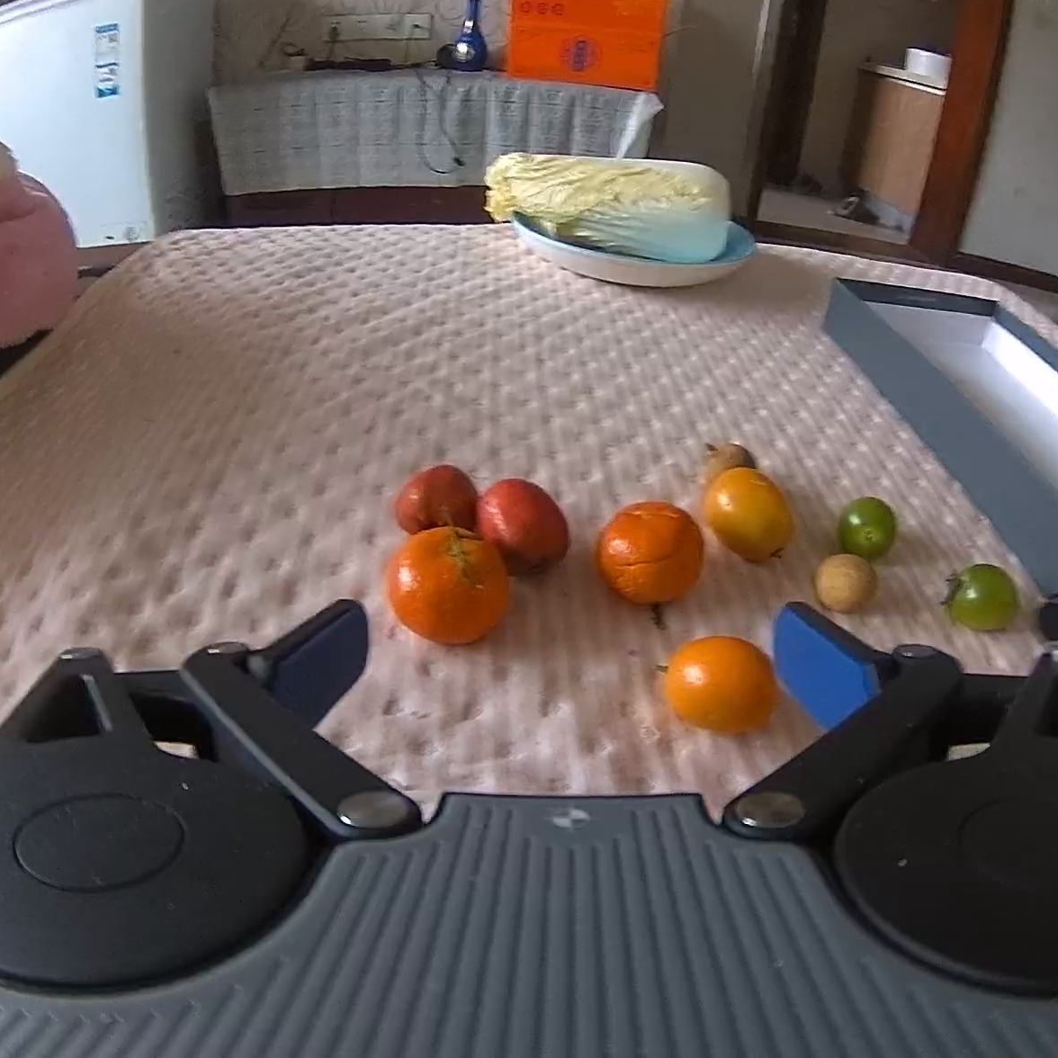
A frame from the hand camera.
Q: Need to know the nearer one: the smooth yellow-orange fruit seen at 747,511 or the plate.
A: The smooth yellow-orange fruit
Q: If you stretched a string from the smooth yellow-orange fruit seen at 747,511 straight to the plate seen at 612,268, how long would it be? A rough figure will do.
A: 11 inches
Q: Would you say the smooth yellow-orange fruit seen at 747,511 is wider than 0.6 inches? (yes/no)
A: Yes
